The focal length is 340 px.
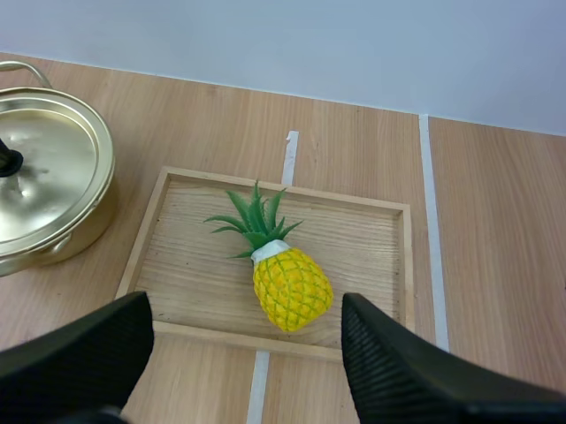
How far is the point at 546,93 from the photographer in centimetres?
39.2

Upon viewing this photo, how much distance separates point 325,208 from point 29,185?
265 mm

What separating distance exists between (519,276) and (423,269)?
104 millimetres

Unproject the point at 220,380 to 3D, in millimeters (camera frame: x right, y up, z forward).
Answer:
(-55, -141, 291)

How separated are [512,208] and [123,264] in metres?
0.425

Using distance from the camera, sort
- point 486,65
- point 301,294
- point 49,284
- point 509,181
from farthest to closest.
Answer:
point 509,181 > point 486,65 > point 49,284 > point 301,294

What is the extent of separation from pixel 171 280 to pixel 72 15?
0.319m

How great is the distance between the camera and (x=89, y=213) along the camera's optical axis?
0.279 meters

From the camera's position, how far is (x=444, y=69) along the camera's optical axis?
1.249 ft

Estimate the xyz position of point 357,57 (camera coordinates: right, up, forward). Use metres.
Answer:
(0.081, 0.177, 0.382)

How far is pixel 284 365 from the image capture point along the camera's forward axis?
0.984 ft

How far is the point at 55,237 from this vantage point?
0.860ft

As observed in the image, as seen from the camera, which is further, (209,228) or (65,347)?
(209,228)

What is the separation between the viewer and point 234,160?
1.284ft

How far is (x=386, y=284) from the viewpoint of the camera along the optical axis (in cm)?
33.1

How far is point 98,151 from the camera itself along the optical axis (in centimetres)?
30.3

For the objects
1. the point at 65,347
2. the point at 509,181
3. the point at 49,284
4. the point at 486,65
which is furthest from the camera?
the point at 509,181

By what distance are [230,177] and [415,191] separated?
20.8 centimetres

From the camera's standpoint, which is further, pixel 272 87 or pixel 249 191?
pixel 272 87

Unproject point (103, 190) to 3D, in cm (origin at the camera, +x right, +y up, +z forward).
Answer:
(-15.3, 2.1, 28.7)

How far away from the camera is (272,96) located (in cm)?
43.8

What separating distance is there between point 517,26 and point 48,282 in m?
0.509
